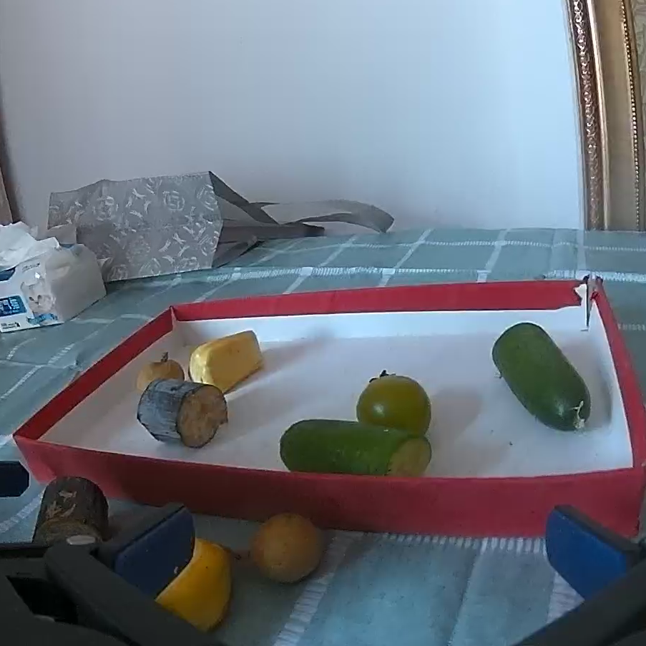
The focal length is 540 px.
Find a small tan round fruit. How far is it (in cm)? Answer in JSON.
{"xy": [285, 547], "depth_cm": 18.4}
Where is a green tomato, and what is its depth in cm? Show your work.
Location: (393, 404)
Opposite edges: (361, 393), (430, 412)
Apparent size = sqrt((430 - 361)^2 + (412 - 393)^2) = 72 px
True size ≈ 3.4 cm
Depth = focal length * true size / apparent size = 540 * 3.4 / 72 = 25.5 cm
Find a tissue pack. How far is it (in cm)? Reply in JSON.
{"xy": [38, 286], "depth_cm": 52.0}
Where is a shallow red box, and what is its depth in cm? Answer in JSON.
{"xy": [457, 497], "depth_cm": 18.5}
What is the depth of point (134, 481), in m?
0.231
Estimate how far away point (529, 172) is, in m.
0.718
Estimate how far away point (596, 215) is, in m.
0.624
